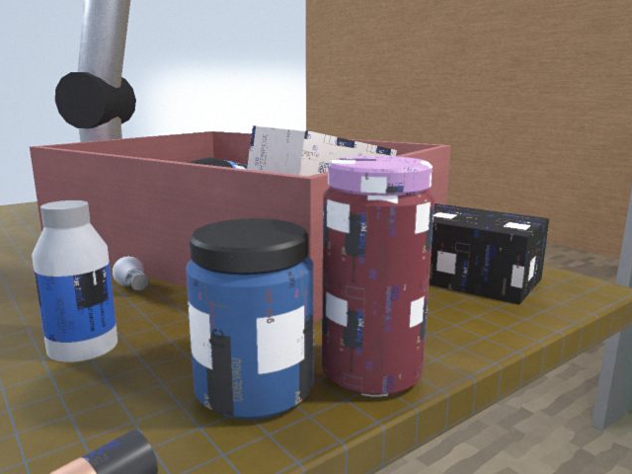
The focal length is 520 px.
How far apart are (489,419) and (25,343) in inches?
69.70

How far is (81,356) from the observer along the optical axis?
364mm

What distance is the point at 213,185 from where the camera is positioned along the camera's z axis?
44.9 cm

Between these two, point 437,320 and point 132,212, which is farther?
point 132,212

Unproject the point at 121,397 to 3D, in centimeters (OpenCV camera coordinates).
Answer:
(-12.1, 10.0, 32.2)

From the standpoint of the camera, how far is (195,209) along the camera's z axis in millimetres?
470

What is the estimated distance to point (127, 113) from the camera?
0.874m

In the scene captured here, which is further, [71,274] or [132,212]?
[132,212]

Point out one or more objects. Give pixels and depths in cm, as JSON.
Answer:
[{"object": "jar", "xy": [375, 272], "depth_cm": 29.6}, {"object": "bulb", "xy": [130, 273], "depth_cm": 47.8}, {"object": "bottle", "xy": [73, 284], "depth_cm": 35.0}]

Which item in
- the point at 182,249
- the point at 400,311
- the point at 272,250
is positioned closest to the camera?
the point at 272,250

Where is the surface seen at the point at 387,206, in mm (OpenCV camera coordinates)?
(39, -17, 286)

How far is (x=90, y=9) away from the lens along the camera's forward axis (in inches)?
30.66

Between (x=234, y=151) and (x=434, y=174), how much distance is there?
1.139ft

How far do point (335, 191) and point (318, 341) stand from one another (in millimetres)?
140

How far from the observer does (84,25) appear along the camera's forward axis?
31.13 inches

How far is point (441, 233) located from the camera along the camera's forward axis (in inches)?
19.37

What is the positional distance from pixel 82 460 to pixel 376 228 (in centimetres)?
18.2

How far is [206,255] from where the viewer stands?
27.7cm
